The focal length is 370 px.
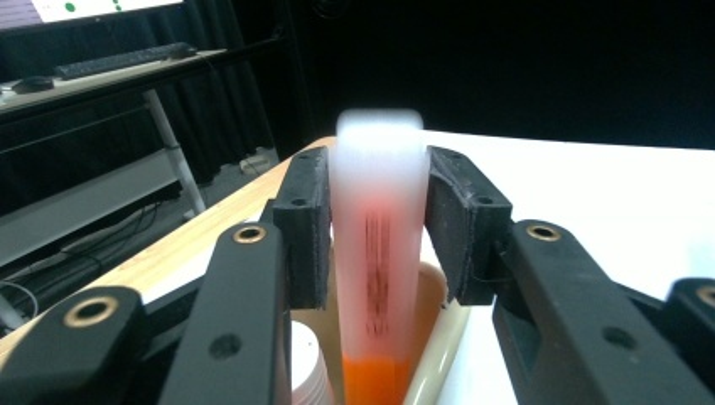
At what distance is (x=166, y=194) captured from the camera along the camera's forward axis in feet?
5.593

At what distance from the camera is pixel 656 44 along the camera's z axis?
0.740 m

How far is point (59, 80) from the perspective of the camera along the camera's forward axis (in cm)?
110.7

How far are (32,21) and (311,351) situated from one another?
1.540 m

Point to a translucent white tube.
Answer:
(376,253)

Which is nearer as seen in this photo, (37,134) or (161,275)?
(161,275)

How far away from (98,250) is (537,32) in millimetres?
1826

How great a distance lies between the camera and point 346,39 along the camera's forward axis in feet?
3.775

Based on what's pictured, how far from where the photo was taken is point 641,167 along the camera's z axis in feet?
1.148

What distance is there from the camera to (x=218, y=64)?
1.099m

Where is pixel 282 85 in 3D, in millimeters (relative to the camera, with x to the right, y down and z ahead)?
(-271, -425, 1315)

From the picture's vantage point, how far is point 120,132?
1448 millimetres

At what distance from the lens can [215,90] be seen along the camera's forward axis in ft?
6.464

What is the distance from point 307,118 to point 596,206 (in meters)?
1.154

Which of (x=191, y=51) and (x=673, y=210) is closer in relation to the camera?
(x=673, y=210)

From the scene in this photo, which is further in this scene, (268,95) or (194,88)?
(194,88)

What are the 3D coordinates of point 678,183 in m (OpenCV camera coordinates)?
(0.283, -0.018, 0.320)

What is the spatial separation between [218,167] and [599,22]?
1.875 metres
